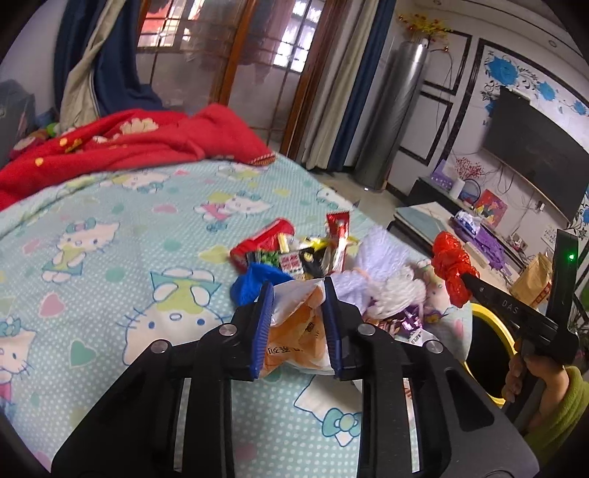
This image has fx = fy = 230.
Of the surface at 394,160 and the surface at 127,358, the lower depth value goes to the surface at 127,358.
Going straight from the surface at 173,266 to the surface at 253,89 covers 1.884 m.
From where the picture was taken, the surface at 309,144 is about 2.063 m away.
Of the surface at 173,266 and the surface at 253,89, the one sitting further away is the surface at 253,89.
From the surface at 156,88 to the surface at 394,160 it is 2.491 m.
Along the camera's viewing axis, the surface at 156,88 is 1.129 m out.
